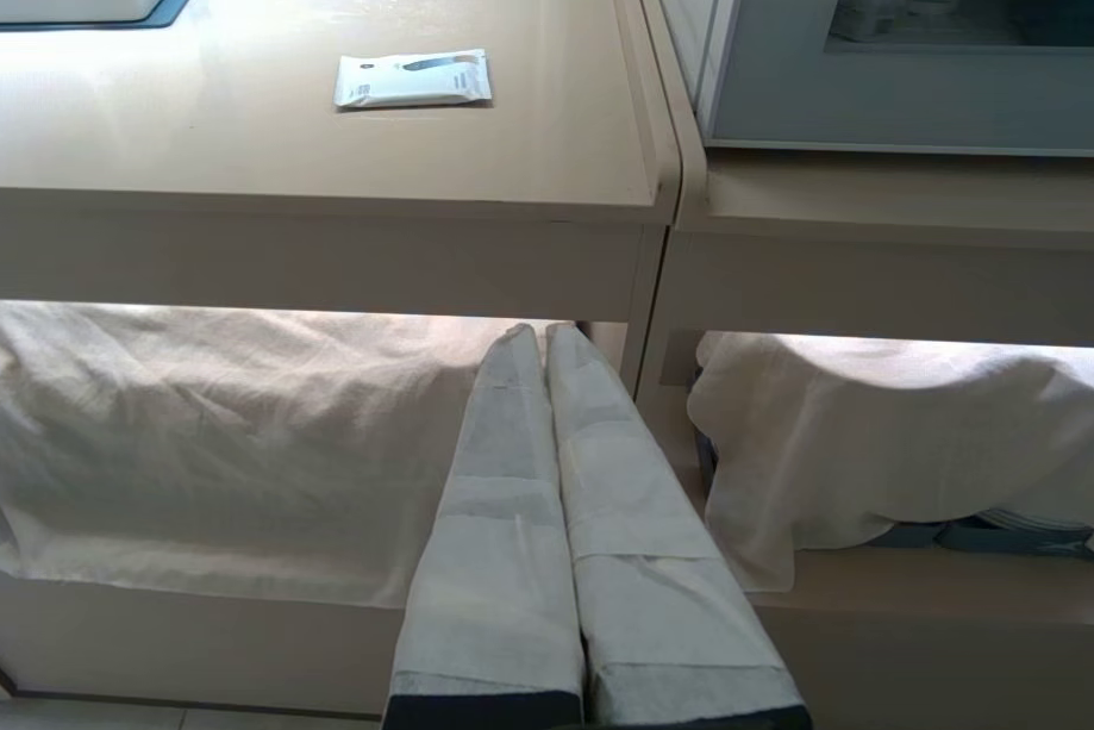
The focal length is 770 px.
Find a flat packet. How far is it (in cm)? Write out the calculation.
Position in the image: (412, 78)
Endpoints: (335, 84), (488, 76)
Apparent size = √((488 - 335)² + (84 - 76)²) = 153 px
Actual size ≈ 12.3 cm
Distance from the camera = focal length · actual size / apparent size = 770 · 12.3 / 153 = 61.9 cm
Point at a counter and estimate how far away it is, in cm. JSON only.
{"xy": [191, 137], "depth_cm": 56.1}
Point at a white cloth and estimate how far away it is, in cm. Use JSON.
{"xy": [191, 445], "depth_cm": 84.4}
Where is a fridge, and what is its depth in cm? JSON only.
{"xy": [952, 101], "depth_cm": 49.4}
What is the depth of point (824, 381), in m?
0.754
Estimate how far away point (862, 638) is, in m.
0.873
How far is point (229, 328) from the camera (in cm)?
85.6
